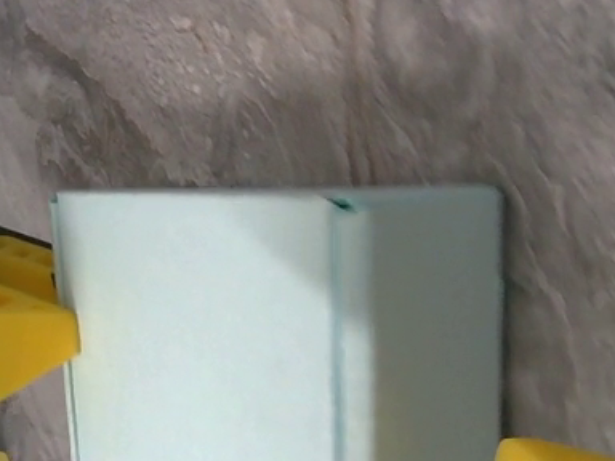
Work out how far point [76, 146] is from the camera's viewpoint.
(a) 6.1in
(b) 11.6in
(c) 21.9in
b
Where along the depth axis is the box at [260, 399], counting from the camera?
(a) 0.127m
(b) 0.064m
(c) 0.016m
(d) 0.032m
a
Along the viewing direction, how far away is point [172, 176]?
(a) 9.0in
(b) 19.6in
a
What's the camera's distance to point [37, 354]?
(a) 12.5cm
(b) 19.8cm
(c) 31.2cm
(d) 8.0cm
b
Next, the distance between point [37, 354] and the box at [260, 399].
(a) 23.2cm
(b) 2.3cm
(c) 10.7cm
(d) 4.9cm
c
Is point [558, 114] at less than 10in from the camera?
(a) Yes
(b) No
a
